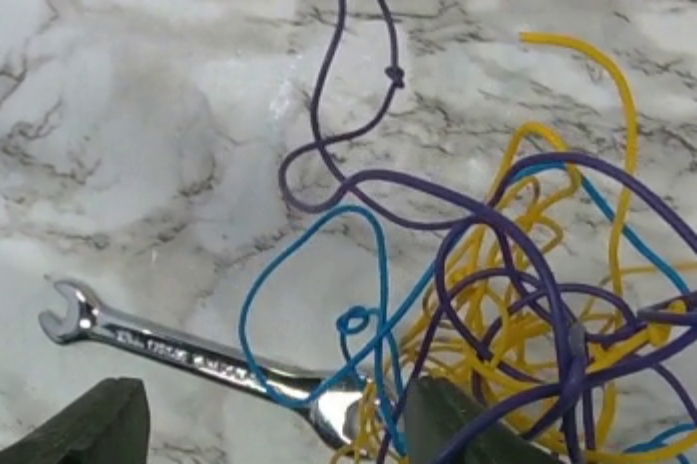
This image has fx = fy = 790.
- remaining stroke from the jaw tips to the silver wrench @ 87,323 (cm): 10.6
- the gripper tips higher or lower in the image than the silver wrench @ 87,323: lower
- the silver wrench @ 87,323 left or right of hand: left
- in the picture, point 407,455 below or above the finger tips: below
